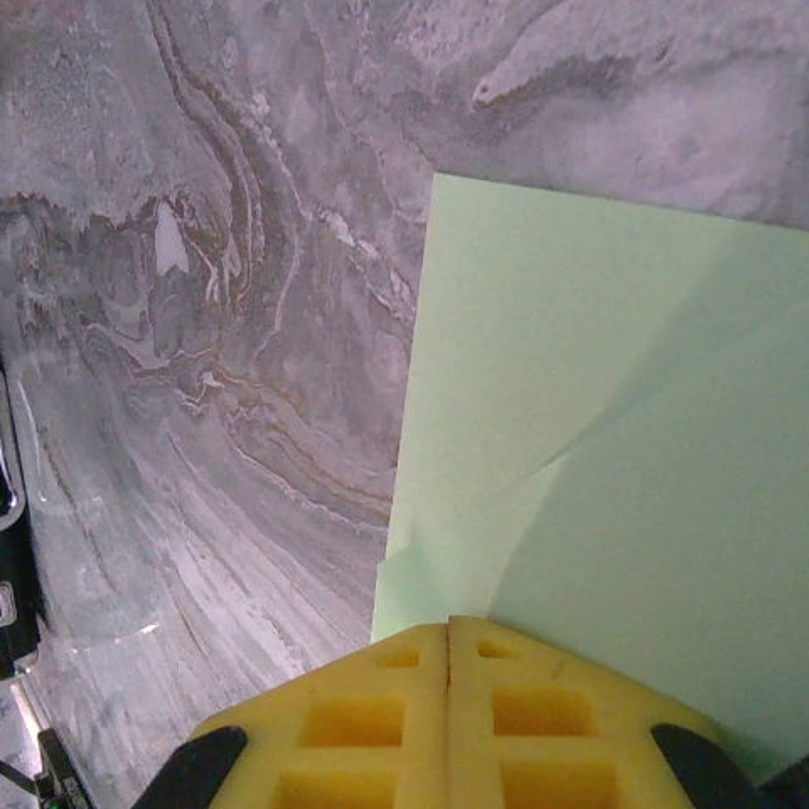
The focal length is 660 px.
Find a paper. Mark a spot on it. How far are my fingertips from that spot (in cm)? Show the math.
Where the fingertips would meet: pixel (449, 654), depth ~ 9.3 cm
Paper: pixel (688, 462), depth ~ 6.5 cm
Ahead = object depth - fingertip depth = 6.5 - 9.3 = -2.8 cm
Right of the fingertips ~ 2.3 cm
Down from the fingertips ~ -3.0 cm
Total distance = sqrt(ahead**2 + right**2 + down**2) = sqrt((-2.8)**2 + 2.3**2 + (-3.0)**2) = 4.7 cm
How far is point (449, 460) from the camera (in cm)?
9.3
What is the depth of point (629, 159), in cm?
6.6
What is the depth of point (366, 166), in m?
0.098
